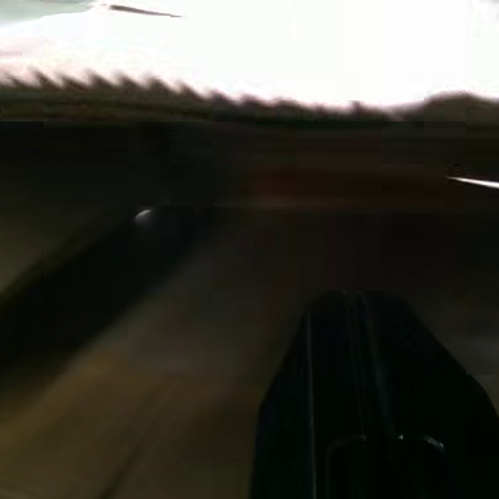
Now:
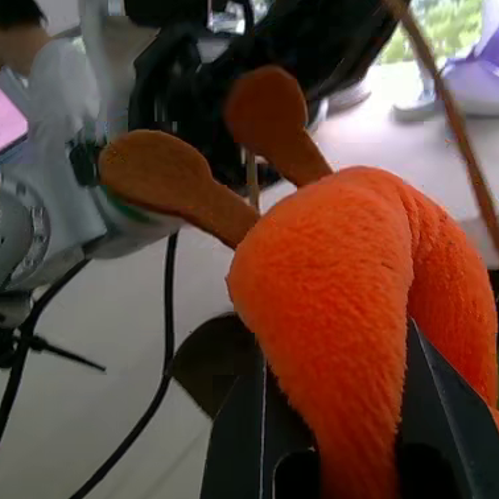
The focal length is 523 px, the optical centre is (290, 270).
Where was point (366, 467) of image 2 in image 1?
moved
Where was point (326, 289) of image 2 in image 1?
moved
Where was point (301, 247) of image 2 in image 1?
moved
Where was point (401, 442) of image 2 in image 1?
on the gripper
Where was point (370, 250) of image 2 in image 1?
moved
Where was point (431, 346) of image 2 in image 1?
on the gripper
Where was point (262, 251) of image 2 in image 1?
moved
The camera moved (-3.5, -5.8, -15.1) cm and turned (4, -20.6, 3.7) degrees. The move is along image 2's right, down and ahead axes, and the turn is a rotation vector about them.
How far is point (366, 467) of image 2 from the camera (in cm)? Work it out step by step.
In image 1: it moved, so can't triangulate
Estimated depth ≈ 6.1 cm
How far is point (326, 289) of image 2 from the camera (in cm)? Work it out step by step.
In image 1: it moved, so can't triangulate
Estimated depth ≈ 7.1 cm
